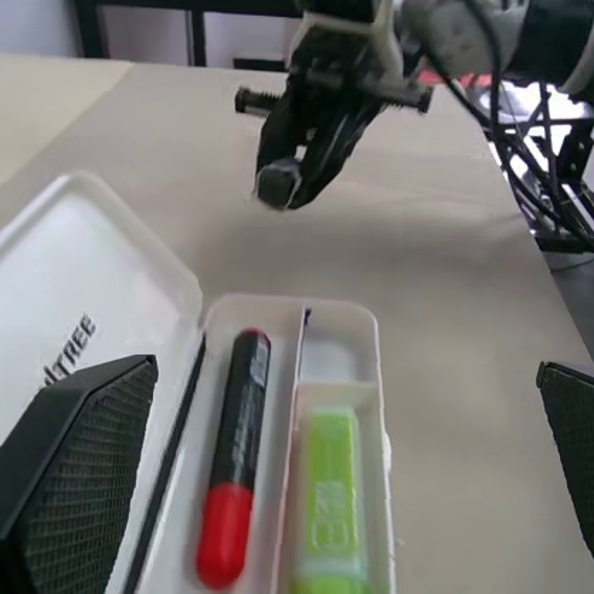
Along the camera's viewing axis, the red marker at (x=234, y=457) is 22cm out.
